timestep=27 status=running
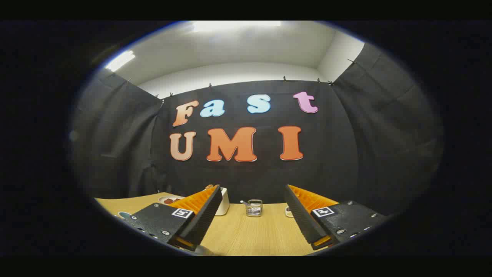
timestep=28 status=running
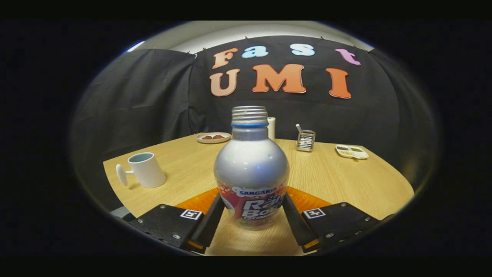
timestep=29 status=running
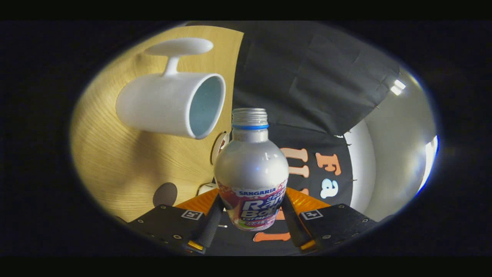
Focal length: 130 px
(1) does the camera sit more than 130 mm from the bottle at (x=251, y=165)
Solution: no
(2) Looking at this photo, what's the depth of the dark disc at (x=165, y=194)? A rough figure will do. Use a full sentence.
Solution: The distance between the camera and the dark disc at (x=165, y=194) comes out to 217 mm.
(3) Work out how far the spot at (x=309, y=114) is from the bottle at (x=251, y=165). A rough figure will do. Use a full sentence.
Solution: The distance separating the spot at (x=309, y=114) and the bottle at (x=251, y=165) is roughly 929 mm.
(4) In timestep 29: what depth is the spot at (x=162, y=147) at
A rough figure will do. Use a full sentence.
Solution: The distance between the lens and the spot at (x=162, y=147) is 200 mm.
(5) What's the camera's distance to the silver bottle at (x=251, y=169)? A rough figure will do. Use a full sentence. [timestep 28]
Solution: Looking through the camera, the silver bottle at (x=251, y=169) is about 85 mm away.
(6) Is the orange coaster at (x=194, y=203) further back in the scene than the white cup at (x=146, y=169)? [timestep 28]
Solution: no
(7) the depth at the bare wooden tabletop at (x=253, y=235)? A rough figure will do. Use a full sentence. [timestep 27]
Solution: The depth of the bare wooden tabletop at (x=253, y=235) is 364 mm.
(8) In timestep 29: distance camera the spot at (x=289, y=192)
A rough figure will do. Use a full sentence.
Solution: The camera is separated from the spot at (x=289, y=192) by 120 mm.
